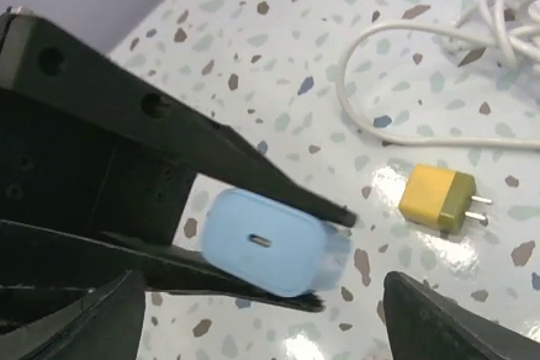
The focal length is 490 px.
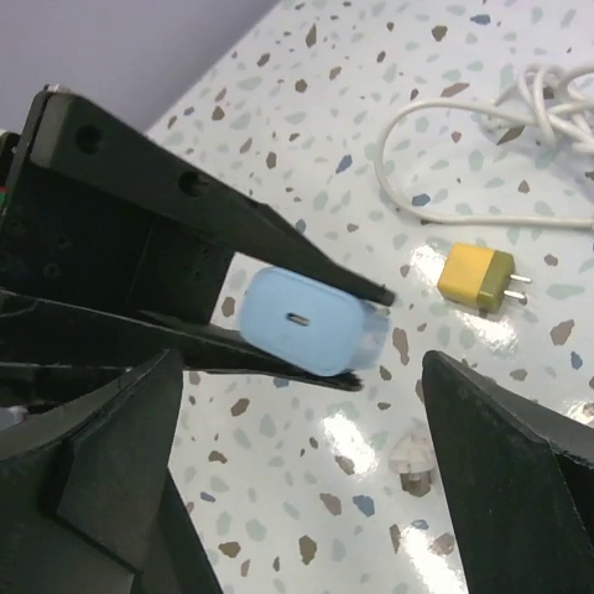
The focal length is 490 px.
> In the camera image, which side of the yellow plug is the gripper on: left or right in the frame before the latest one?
Left.
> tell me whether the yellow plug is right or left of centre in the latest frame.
Right.
